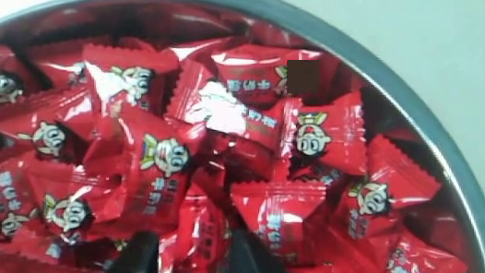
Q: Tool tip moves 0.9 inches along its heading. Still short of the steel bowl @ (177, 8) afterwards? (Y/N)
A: Y
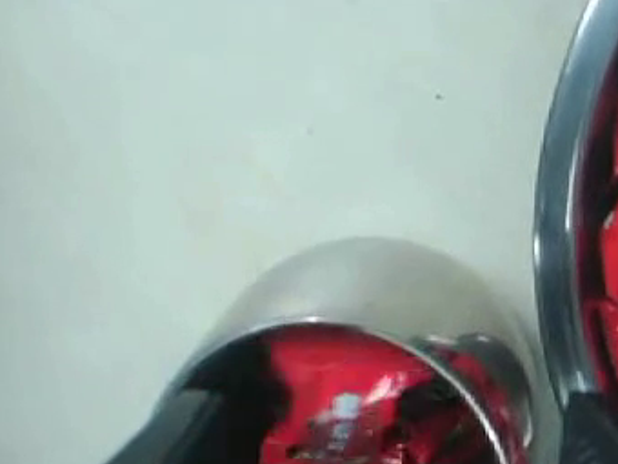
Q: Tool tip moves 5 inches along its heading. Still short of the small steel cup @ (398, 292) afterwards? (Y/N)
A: N
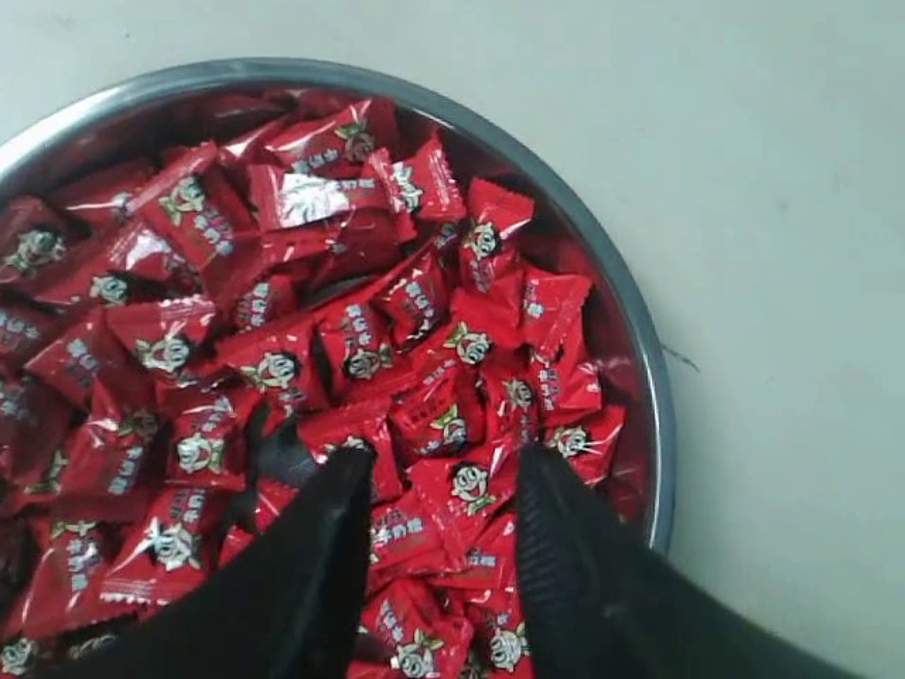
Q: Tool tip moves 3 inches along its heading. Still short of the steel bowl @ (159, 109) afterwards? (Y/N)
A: Y
